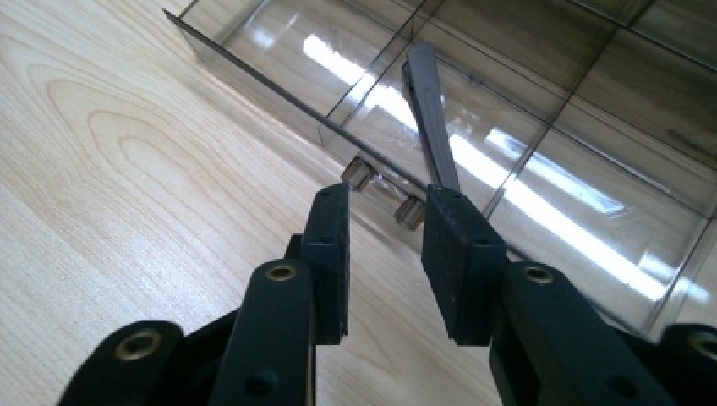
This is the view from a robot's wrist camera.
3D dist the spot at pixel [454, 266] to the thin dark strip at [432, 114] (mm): 96
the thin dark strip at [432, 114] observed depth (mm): 159
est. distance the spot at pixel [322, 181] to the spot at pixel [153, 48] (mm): 110
